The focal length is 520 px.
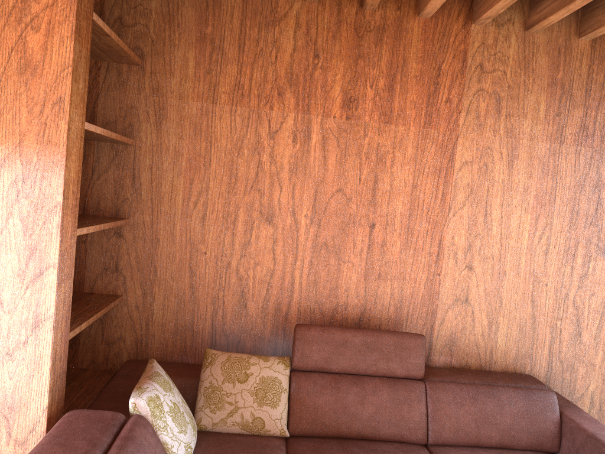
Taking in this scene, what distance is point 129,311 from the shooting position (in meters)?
2.58

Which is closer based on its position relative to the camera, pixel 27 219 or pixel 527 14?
pixel 27 219

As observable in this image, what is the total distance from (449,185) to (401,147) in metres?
0.31

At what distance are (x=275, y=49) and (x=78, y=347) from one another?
5.74ft

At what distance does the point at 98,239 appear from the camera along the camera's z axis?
254cm

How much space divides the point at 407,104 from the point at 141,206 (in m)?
1.40

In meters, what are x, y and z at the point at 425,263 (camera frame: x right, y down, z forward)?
(0.58, 0.17, 2.68)

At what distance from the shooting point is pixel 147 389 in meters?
1.92

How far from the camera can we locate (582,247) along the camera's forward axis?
2741 millimetres

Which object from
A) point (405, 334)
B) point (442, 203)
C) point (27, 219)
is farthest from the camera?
point (442, 203)

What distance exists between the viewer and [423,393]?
7.93 ft

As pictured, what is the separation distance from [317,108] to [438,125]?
62cm

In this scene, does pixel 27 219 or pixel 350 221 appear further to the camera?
pixel 350 221

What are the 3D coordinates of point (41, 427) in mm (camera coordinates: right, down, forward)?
(-904, 661, 1753)

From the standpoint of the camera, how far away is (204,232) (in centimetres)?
258

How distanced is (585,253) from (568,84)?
88 centimetres

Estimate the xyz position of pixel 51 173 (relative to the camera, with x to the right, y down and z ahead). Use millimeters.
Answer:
(-839, -183, 1695)

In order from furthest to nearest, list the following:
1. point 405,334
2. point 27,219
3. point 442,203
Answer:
point 442,203 > point 405,334 > point 27,219

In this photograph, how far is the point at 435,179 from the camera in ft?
8.70

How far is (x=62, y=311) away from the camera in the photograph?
1.80 meters

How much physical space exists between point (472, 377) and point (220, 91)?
186 centimetres

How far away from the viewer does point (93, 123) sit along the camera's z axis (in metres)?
2.50
